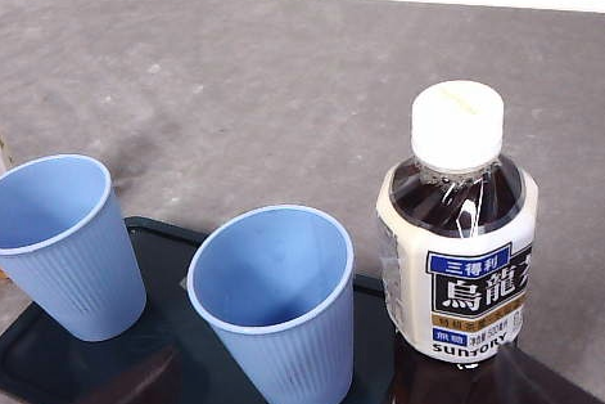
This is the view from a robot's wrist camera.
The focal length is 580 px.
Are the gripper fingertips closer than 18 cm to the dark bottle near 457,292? Yes.
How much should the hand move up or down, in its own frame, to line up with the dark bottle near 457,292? Down by 2.9 cm.
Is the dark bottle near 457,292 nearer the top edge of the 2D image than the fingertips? Yes.
